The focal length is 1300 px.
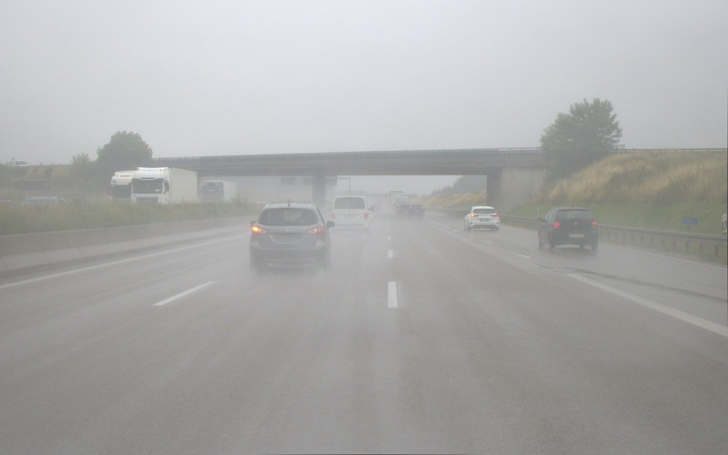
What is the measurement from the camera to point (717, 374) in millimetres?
11479

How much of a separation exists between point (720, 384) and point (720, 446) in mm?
2955

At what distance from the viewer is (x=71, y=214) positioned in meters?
34.5

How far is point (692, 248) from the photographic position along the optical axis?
45760 mm

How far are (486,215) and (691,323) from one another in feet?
188

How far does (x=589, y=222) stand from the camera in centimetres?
4231

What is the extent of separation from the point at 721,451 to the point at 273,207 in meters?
19.5

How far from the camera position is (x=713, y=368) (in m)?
12.1

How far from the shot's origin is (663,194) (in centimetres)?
7357

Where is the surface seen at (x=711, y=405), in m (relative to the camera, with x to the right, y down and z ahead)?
(2.63, 1.37, 9.78)

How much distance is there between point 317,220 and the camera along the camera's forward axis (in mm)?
26978

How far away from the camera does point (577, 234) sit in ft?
139

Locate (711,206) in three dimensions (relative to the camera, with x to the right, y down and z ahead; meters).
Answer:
(15.93, -0.74, 59.16)

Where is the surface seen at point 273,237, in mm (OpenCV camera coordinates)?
(-1823, 306, 26936)

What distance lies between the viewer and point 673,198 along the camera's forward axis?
6880cm
